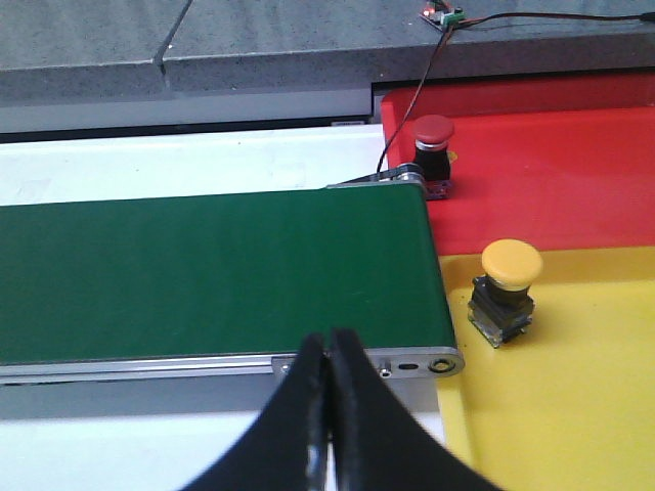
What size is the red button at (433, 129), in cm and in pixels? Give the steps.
Physical size: about 3.4 cm
Endpoints: (413, 129), (453, 129)
Size in pixels = 453 - 413 = 40 px
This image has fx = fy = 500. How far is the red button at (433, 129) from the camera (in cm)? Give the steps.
Distance from the camera = focal length * physical size / size in pixels = 500 * 3.4 / 40 = 42.5 cm
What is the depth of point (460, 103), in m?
0.566
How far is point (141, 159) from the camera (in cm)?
57.4
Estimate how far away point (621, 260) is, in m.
0.390
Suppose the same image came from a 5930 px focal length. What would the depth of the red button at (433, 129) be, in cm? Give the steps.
Distance from the camera = focal length * physical size / size in pixels = 5930 * 3.4 / 40 = 504.1 cm
